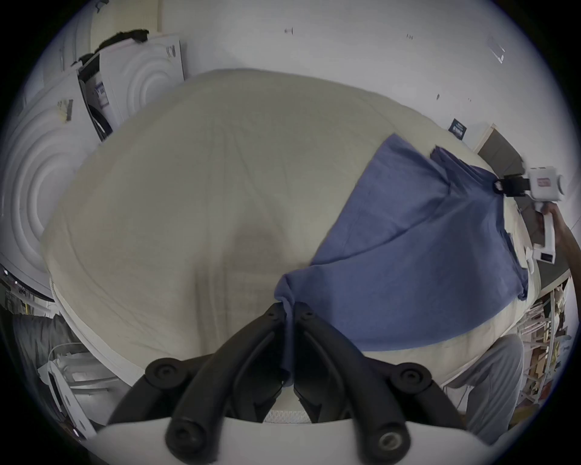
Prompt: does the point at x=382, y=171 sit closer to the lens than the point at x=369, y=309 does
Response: No

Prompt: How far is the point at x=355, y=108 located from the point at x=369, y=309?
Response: 0.506 m

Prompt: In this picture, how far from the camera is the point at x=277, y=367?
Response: 0.077 m

